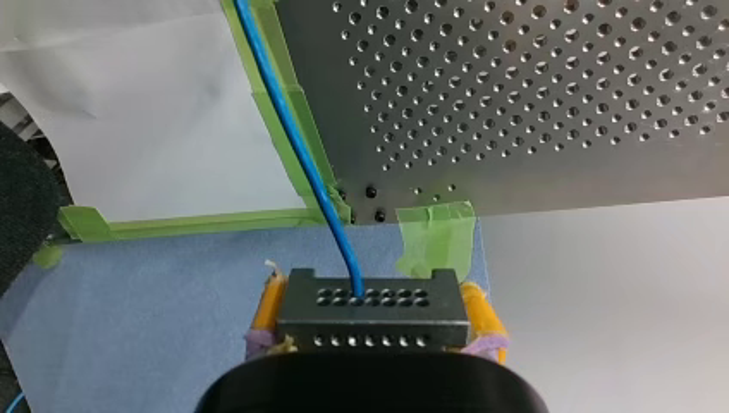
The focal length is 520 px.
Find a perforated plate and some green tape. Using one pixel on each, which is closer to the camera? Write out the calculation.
Perforated plate: at (523, 105), depth ≈ 38.8 cm
Green tape: at (439, 226), depth ≈ 48.7 cm
Compare the depths: 38.8 < 48.7
Closer to the camera: perforated plate
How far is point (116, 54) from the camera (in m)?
0.428
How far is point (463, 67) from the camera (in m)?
0.374
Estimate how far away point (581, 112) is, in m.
0.385
